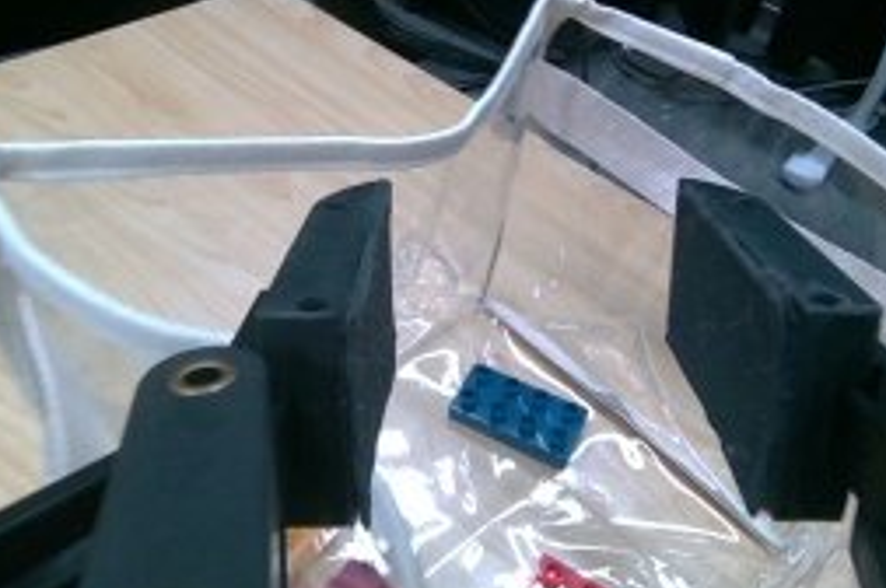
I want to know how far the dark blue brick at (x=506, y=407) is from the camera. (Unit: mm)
The depth is 375 millimeters.
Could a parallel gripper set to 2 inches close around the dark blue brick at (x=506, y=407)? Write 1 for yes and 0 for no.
1
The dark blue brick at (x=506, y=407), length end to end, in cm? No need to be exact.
It comes to about 6 centimeters.
